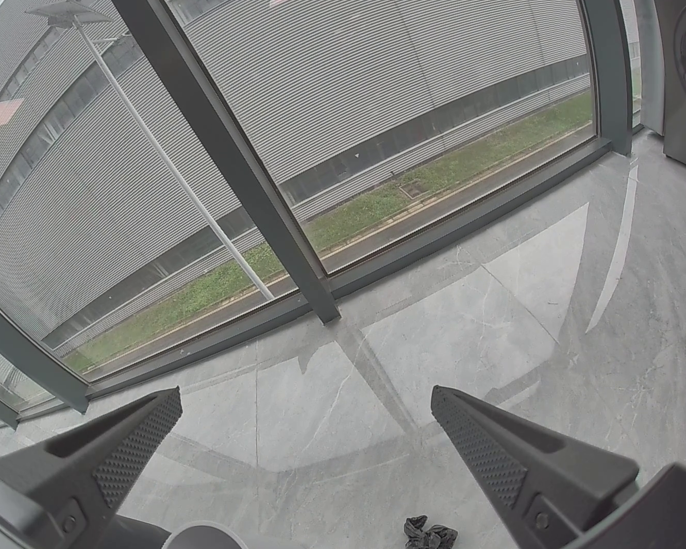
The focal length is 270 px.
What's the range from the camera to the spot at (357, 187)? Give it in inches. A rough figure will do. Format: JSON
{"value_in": 31}
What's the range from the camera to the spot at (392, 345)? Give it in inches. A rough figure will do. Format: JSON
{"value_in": 29}
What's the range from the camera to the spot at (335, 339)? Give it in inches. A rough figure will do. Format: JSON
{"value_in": 32}
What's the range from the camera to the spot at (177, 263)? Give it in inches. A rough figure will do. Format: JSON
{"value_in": 31}
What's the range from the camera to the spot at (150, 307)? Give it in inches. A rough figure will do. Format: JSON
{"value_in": 34}
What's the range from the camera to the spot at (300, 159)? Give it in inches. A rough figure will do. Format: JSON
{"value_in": 27}
